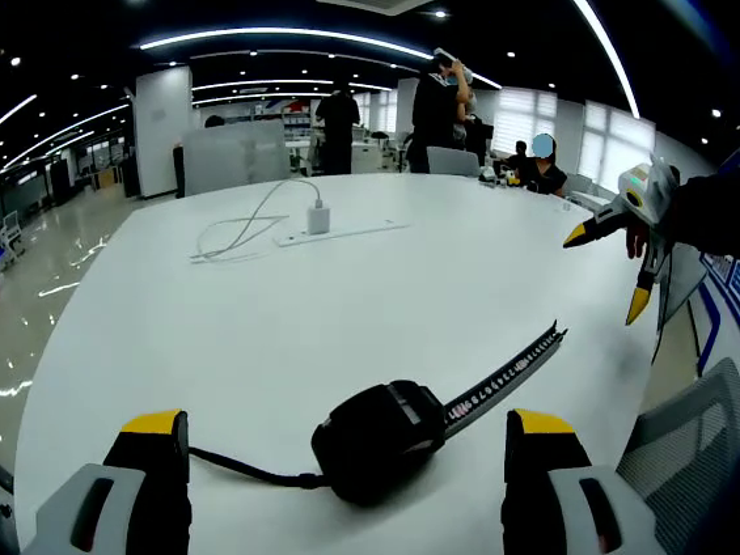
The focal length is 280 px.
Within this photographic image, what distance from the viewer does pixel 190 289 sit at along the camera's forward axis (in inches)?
13.88

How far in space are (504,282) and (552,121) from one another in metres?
6.00

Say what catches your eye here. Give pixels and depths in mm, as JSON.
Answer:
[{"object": "case", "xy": [383, 437], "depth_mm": 121}]

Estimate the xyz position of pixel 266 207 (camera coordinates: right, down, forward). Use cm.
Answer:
(-27.8, -19.2, 70.0)

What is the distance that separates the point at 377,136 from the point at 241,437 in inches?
226.54

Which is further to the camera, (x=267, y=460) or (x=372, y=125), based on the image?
(x=372, y=125)

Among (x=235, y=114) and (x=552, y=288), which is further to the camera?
(x=235, y=114)

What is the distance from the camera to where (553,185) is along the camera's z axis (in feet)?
5.06

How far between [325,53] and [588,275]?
5560 millimetres

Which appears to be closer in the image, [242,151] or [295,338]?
[295,338]

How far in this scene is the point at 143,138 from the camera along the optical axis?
3053mm

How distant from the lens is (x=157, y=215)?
2.187 feet

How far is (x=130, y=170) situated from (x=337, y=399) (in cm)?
560.3

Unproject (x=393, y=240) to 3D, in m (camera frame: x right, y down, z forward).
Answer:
(0.047, -0.074, 0.548)

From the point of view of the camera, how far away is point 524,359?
26.5cm

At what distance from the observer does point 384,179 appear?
1.10 metres

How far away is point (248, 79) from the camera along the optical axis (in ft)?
14.44

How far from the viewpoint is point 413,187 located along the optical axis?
1.00 m
